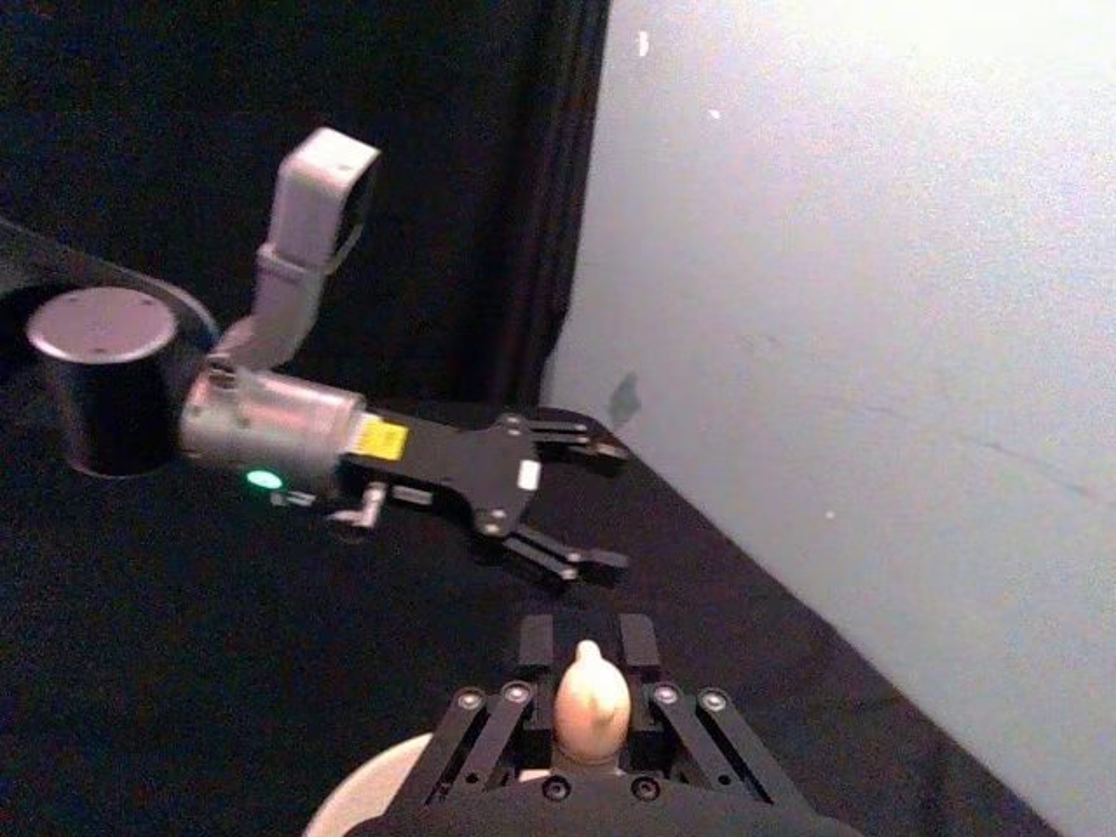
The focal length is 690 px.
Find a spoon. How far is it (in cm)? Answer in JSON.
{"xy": [592, 703], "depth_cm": 13.2}
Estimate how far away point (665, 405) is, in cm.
75.0
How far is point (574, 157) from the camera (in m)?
0.910
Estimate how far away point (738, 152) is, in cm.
64.6
